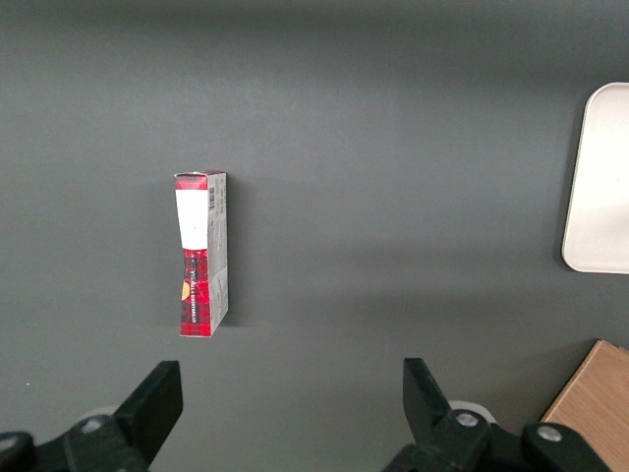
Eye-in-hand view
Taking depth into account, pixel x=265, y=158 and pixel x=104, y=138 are 0.22 m apart.
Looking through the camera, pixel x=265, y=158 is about 0.52 m away.
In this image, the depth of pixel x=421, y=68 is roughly 0.49 m.
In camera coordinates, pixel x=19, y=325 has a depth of 0.56 m.
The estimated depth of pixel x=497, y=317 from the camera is 0.56 m.
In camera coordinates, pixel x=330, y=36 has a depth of 0.49 m.
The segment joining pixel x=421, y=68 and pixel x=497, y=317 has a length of 0.37 m.
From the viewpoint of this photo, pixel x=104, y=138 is 0.51 m away.
